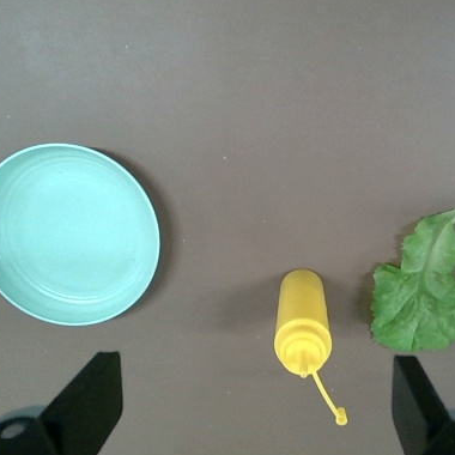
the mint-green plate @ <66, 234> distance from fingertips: 41.5cm
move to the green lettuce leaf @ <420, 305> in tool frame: 15.5cm to the right, 9.8cm down and 33.1cm forward
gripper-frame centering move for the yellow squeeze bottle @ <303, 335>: 2.2cm to the right and 7.5cm down
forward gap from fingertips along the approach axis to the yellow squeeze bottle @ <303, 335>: 20.0cm
